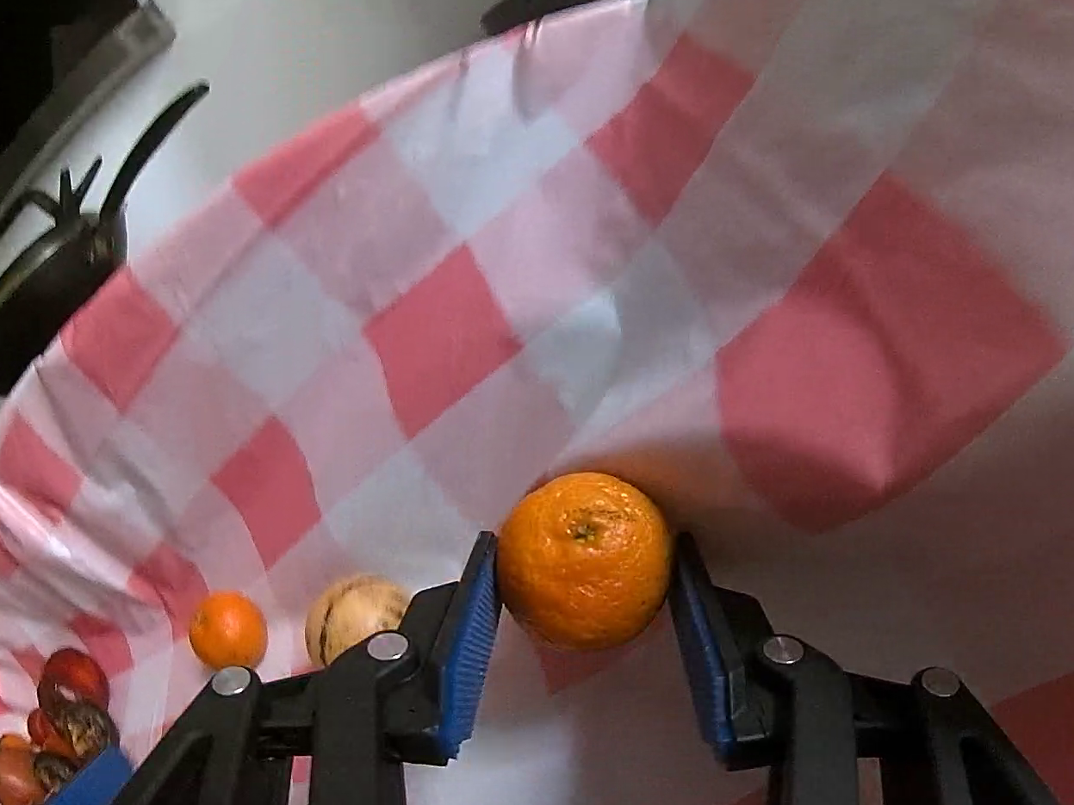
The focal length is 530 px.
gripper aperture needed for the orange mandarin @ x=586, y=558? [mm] 35 mm
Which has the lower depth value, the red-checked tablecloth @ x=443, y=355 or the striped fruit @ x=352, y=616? Should be the striped fruit.
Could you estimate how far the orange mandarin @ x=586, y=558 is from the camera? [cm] Maybe 9.7 cm.
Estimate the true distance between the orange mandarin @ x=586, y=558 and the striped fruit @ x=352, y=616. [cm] roughly 9.3 cm
